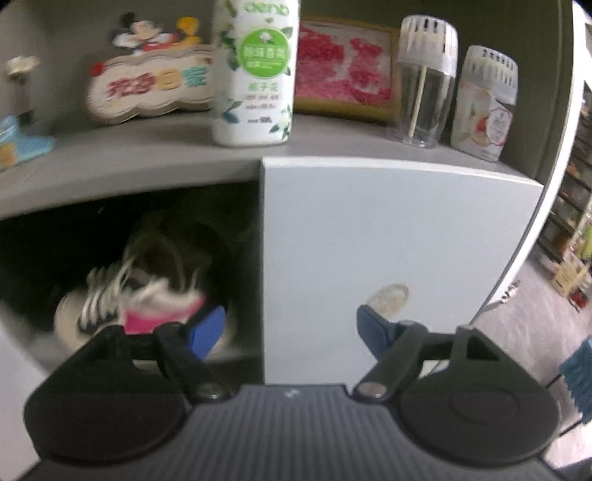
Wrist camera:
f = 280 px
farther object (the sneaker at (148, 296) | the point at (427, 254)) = The point at (427, 254).
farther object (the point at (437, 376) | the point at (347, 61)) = The point at (347, 61).
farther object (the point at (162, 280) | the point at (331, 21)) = The point at (331, 21).
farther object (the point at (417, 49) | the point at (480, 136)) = The point at (480, 136).
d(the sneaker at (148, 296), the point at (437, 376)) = 264 mm.
